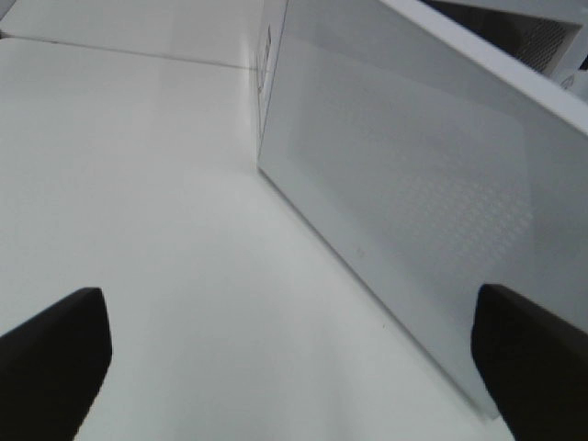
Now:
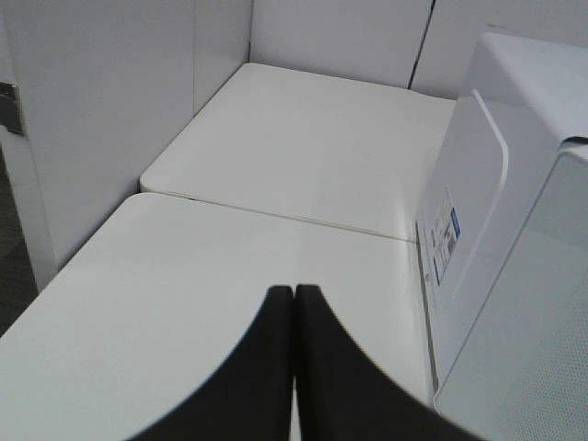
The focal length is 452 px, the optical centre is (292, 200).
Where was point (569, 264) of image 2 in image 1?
[307, 31]
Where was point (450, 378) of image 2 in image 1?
[263, 137]
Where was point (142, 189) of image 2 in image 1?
[3, 35]
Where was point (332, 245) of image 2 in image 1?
[187, 74]
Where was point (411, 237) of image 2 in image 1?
[252, 66]
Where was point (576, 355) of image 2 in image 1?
[314, 88]
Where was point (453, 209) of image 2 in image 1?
[269, 25]
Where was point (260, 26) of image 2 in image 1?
out of view
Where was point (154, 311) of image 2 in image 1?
[37, 125]
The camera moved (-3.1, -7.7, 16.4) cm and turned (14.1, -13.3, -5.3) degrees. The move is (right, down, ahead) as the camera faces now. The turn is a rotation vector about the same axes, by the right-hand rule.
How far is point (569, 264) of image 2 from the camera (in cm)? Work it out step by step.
Match in image 1: (307, 31)
Lens distortion: small
Corrected for the turn = (307, 31) rotated by (-14.1, 13.3, 5.3) degrees = (422, 153)
Parallax in x = 422 − 569 = -147 px
Pixels from centre = 422 − 292 = 130 px
Depth = (focal length × move right − pixels from centre × move ahead) ÷ parallax = (452 × (-3.1) − 130 × 16.4) ÷ (-147) = (-1401.2 − 2132) ÷ (-147) = -3533.2 ÷ (-147) = 24.0 cm
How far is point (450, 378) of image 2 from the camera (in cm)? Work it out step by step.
Match in image 1: (263, 137)
Lens distortion: small
Corrected for the turn = (263, 137) rotated by (-14.1, 13.3, 5.3) degrees = (370, 252)
Parallax in y = 252 − 378 = -126 px
Pixels from centre = 252 − 200 = 52 px
Depth = (focal length × move down − pixels from centre × move ahead) ÷ parallax = (452 × (-7.7) − 52 × 16.4) ÷ (-126) = (-3480.4 − 852.8) ÷ (-126) = -4333.2 ÷ (-126) = 34.4 cm
